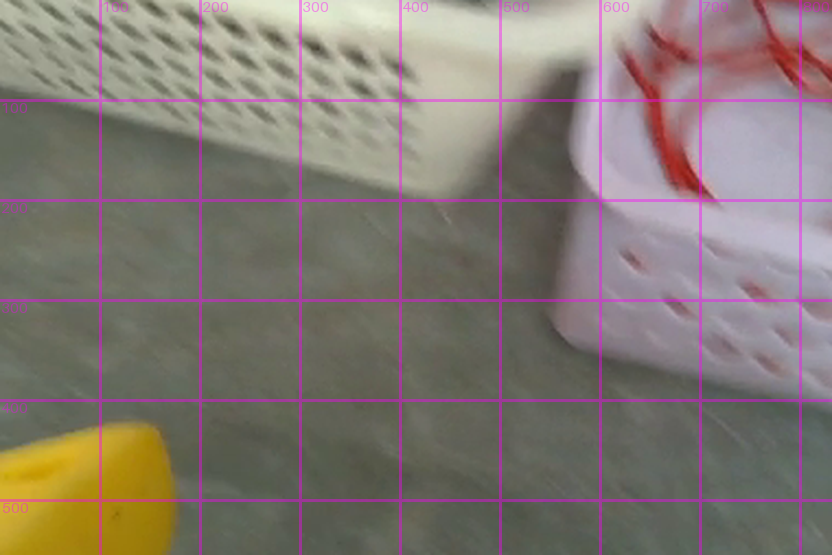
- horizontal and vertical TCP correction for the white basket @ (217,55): left by 7.6cm / up by 0.4cm
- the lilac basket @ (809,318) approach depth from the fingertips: 10.2cm
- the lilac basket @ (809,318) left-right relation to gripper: right
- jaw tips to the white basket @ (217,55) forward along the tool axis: 13.4cm
